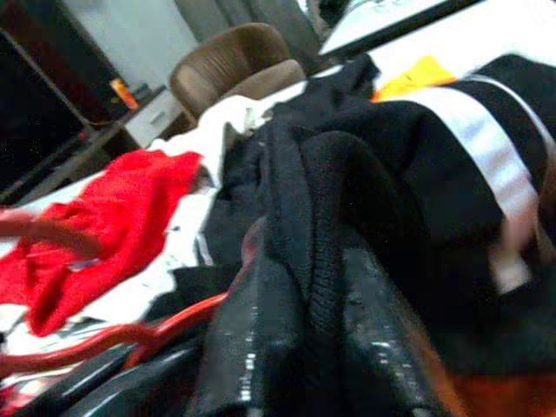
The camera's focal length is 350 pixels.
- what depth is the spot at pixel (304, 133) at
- ~10.1 cm
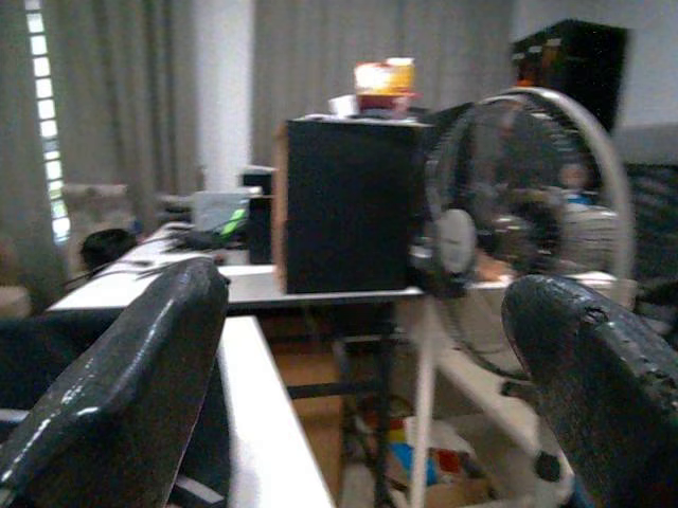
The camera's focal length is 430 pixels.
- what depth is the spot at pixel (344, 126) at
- ~88.2 cm
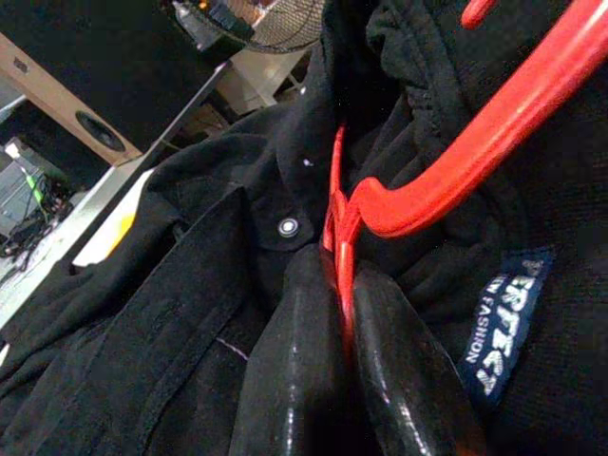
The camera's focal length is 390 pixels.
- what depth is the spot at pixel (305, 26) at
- ~70.7 cm
